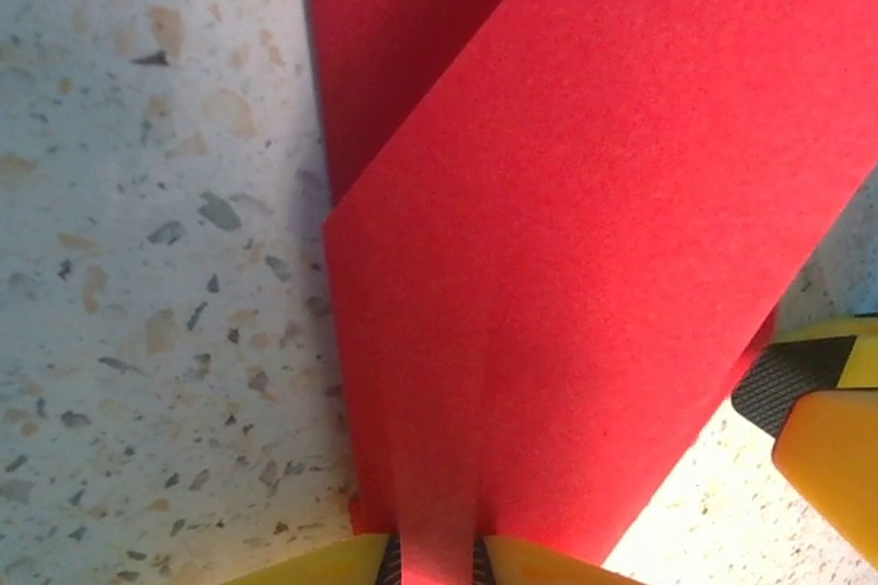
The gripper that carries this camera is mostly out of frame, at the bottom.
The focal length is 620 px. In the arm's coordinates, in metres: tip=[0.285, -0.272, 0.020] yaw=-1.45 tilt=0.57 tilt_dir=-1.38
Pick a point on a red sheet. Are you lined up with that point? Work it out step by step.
Red sheet: at (582, 212)
Spot straight below the gripper: (424, 549)
Error right in the picture ≈ 0.025 m
Error up in the picture ≈ 0.049 m
Picture right, in the arm's axes = (cos(yaw), sin(yaw)) = (cos(-1.45), sin(-1.45)) = (0.121, -0.993)
Picture up, in the arm's axes = (-sin(yaw), cos(yaw)) = (0.993, 0.121)
Move = error right · picture right + error up · picture up = 0.025 · (0.121, -0.993) + 0.049 · (0.993, 0.121) = (0.052, -0.019) m
New position = tip + move = (0.285, -0.272) + (0.052, -0.019) = (0.337, -0.291) m
Distance to move = √(0.052² + (-0.019)²) = 0.055 m
Lined up (within 0.02 m)? 0.055 ≥ 0.02, so no
